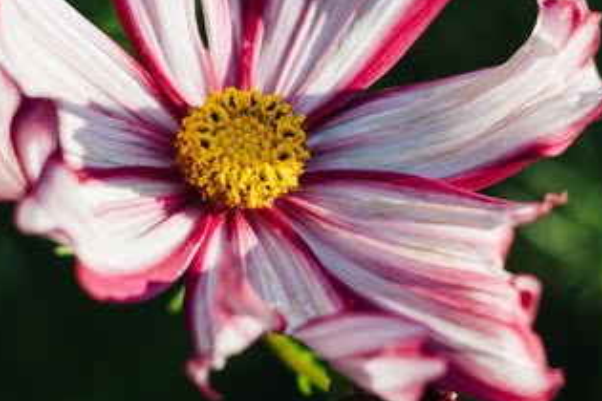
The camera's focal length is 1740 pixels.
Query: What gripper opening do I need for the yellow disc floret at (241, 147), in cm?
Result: 1.4 cm
